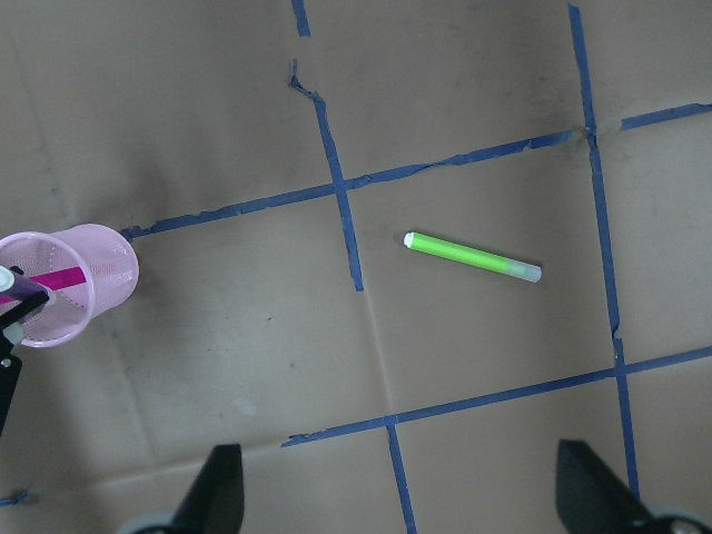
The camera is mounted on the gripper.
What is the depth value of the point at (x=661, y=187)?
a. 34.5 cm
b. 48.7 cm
b. 48.7 cm
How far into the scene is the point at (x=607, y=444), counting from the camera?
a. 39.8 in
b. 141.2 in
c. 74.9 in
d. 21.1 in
d. 21.1 in
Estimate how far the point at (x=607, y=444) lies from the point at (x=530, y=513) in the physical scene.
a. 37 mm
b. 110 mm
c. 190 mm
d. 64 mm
b. 110 mm
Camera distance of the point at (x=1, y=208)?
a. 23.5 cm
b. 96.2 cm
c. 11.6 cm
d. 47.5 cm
d. 47.5 cm
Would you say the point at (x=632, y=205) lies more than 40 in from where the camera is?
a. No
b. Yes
a. No
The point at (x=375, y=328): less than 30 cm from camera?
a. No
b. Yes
a. No
